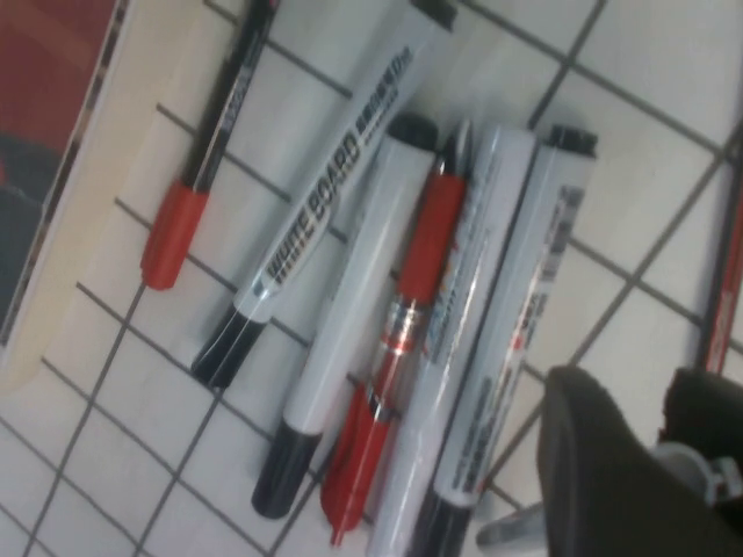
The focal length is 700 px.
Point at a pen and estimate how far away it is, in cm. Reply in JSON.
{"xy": [360, 446], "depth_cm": 23.4}
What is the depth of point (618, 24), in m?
0.193
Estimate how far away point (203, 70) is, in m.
0.244
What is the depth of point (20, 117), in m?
0.230
